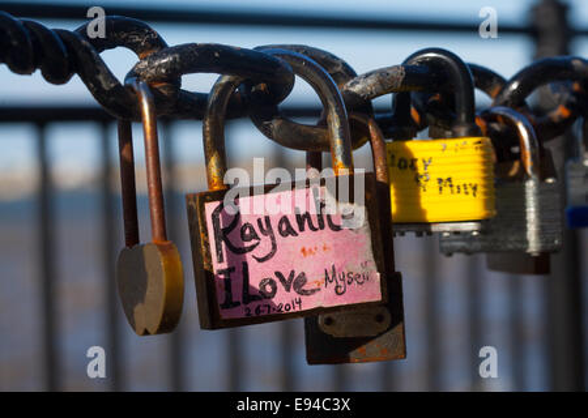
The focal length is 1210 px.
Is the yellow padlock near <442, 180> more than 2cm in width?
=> yes
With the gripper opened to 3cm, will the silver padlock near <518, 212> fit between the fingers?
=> no
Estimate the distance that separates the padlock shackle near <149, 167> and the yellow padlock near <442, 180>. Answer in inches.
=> about 4.6in
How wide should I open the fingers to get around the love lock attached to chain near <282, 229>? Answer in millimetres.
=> about 61mm
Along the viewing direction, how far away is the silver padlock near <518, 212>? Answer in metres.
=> about 0.455m
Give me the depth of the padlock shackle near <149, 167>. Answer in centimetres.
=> about 36.1cm
